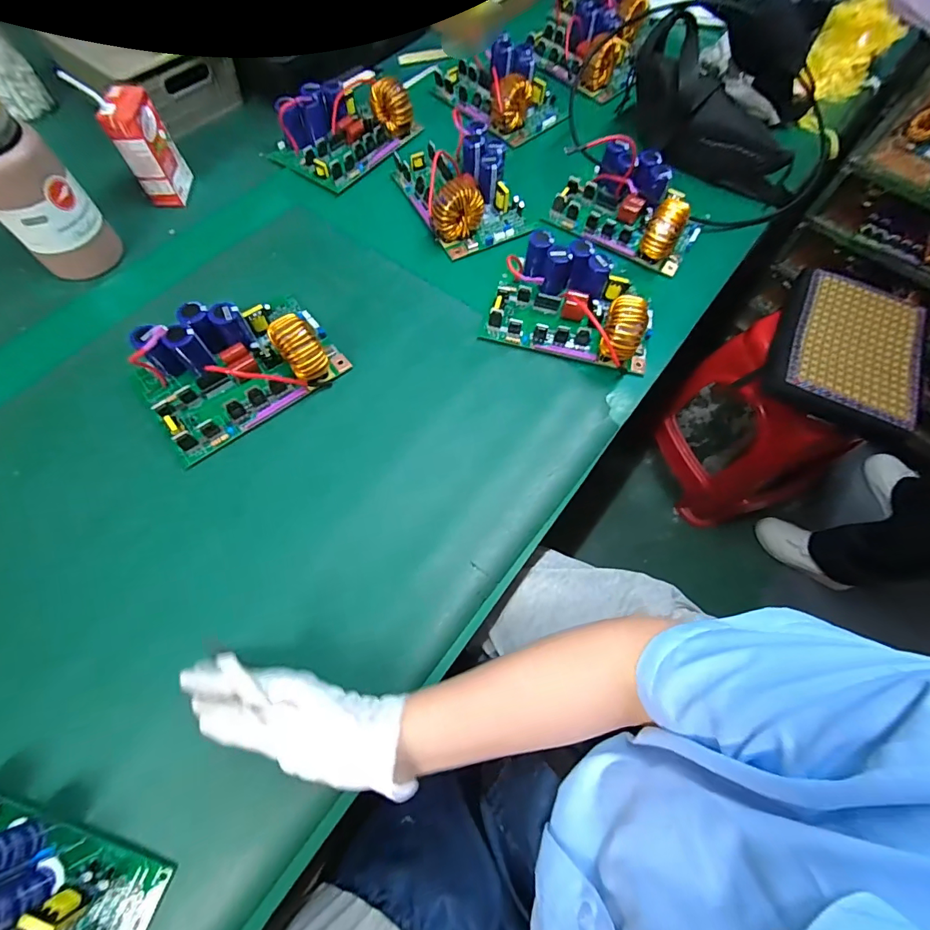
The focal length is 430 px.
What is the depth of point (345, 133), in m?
0.592
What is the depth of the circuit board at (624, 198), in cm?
57.1
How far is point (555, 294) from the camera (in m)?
0.466
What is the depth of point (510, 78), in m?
0.640
